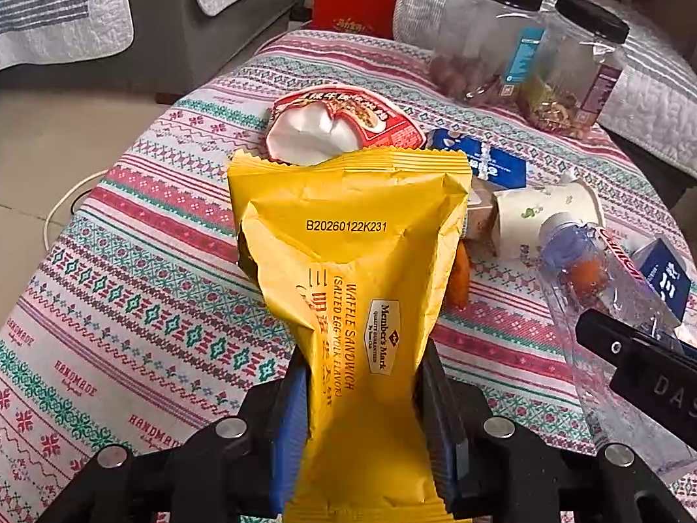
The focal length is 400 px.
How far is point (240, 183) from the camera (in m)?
0.110
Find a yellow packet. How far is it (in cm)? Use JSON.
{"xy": [349, 241], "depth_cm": 11.3}
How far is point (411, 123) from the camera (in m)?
0.357
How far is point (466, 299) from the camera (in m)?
0.275
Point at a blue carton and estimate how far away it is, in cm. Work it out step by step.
Pixel: (495, 164)
Opposite edges: (429, 136), (526, 180)
Size in the image = sqrt((526 - 429)^2 + (180 - 136)^2) = 107 px
Actual size: about 10.0 cm
Distance from the camera = focal length * actual size / size in the image = 400 * 10.0 / 107 = 37.4 cm
